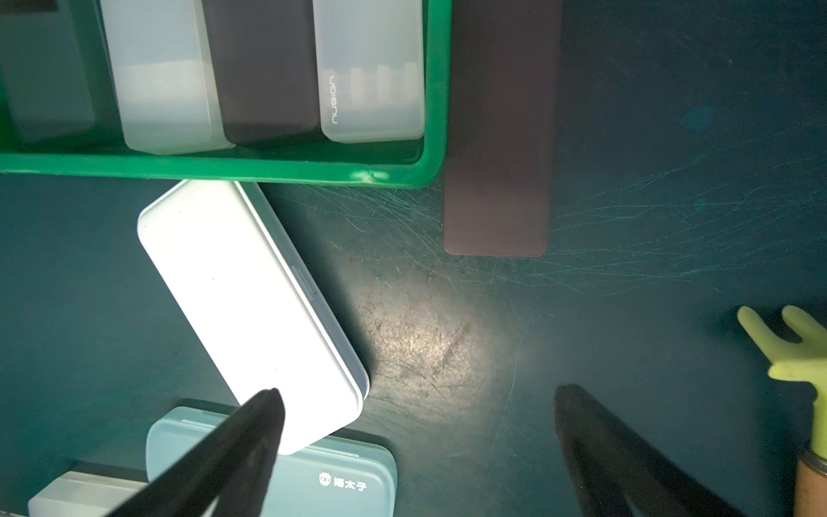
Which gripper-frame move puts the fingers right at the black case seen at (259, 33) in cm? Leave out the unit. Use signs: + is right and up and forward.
-9.8, +11.8, +15.5
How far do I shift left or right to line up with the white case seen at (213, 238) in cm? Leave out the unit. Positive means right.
-14.3
